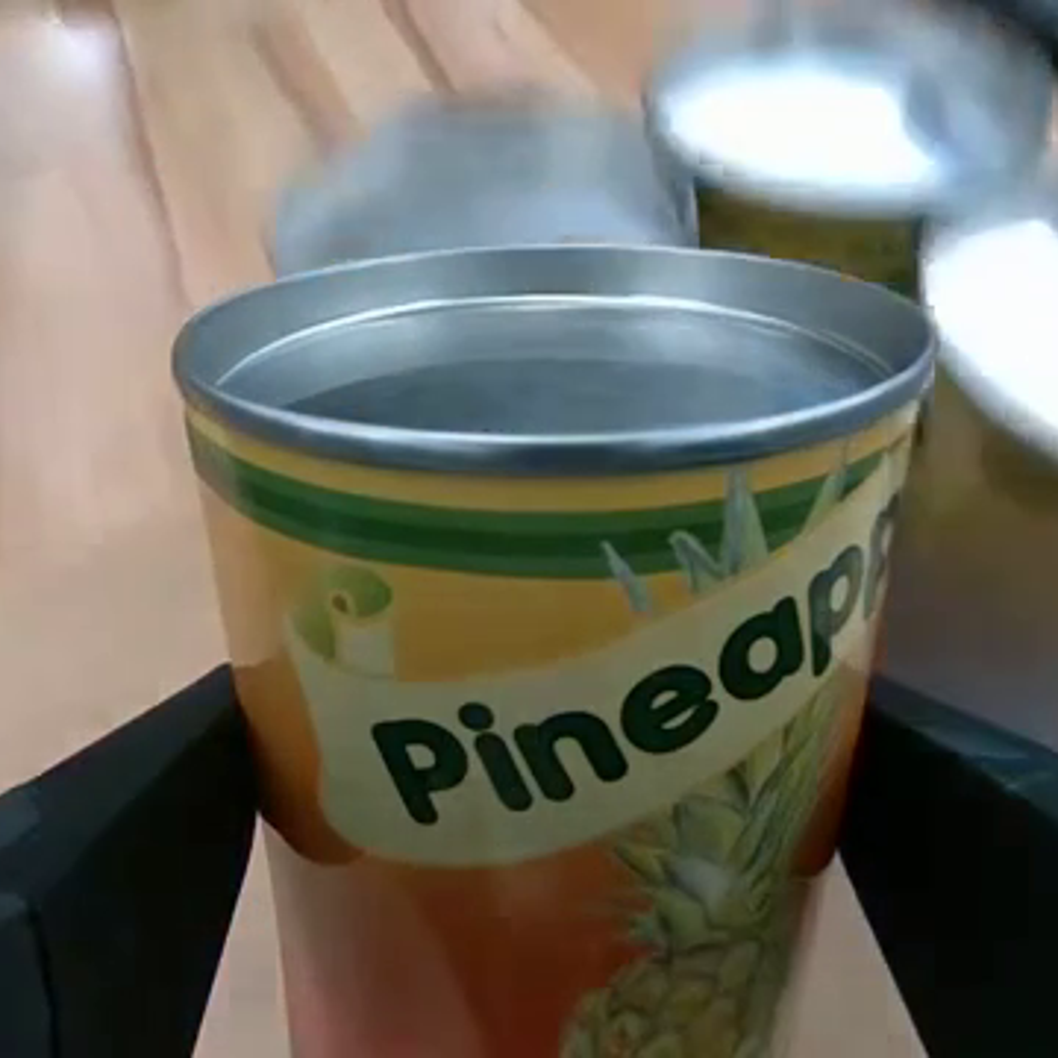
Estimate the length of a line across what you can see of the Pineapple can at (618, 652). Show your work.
Actual size ≈ 5.6 cm
Edge pixels: (230, 652), (871, 652)
Size in pixels = 871 − 230 = 641 px
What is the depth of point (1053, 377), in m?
0.120
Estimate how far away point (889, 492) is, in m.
0.076
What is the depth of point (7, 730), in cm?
21.0
